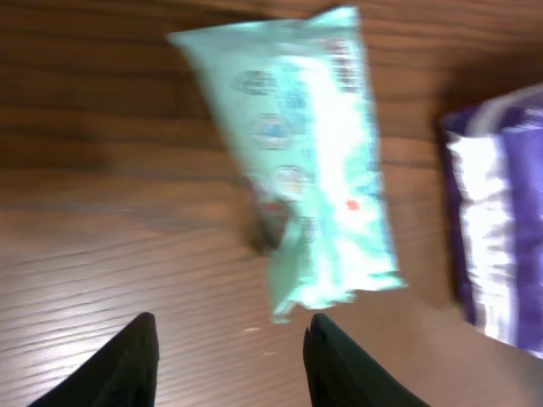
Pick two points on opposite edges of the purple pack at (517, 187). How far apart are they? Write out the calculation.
Physical size ≈ 13.3 cm
Edge pixels: (517, 92), (517, 345)
Apparent size = 345 − 92 = 253 px
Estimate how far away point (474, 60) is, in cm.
21.2
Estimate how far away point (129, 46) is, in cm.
13.5
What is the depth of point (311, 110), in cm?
13.5
